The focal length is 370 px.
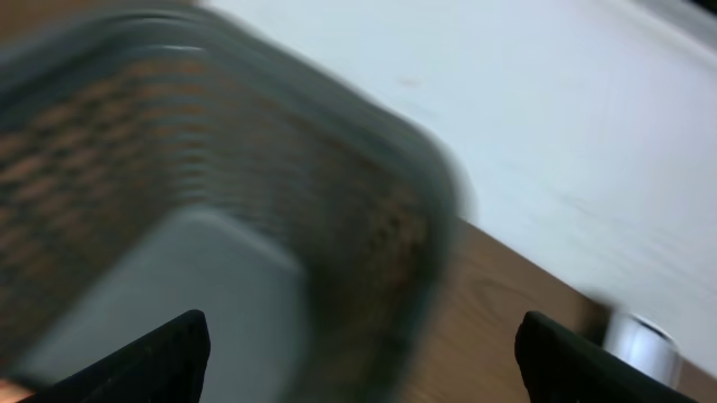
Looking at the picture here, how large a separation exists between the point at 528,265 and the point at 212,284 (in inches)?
19.49

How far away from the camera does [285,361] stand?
1.239 feet

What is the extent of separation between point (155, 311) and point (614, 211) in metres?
0.55

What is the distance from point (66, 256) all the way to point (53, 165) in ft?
0.30

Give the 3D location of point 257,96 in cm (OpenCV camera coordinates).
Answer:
(-8.9, -9.0, 31.1)

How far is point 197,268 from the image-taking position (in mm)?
397

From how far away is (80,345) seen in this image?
32.7cm

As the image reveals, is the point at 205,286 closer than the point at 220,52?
No

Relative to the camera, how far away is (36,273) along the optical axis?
283 millimetres

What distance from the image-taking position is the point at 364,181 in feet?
1.05

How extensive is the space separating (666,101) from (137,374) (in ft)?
1.56

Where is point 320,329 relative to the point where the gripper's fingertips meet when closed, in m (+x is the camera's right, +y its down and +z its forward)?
(-0.044, 0.108, 0.309)

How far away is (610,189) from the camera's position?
1.475 feet

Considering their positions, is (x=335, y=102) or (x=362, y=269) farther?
(x=362, y=269)

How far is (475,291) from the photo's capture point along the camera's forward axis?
1.820ft

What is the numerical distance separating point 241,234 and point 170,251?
0.08 meters

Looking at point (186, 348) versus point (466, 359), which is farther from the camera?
point (466, 359)

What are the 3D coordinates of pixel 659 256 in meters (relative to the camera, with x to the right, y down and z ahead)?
(0.399, 0.074, 0.482)

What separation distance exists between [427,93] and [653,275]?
0.41 metres

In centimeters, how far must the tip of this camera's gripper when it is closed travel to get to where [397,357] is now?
13.6

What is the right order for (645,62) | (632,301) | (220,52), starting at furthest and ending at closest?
1. (632,301)
2. (645,62)
3. (220,52)

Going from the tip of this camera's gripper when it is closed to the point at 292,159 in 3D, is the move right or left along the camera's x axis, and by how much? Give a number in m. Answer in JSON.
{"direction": "left", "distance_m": 0.064}

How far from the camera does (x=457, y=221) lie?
25.9 centimetres

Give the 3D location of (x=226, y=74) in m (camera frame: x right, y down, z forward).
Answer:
(-0.113, -0.107, 0.304)

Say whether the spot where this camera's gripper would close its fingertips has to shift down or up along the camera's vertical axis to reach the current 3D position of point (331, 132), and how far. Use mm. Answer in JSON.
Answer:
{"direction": "up", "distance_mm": 92}

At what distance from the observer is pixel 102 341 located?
335mm

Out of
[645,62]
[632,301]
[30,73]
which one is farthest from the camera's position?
[632,301]
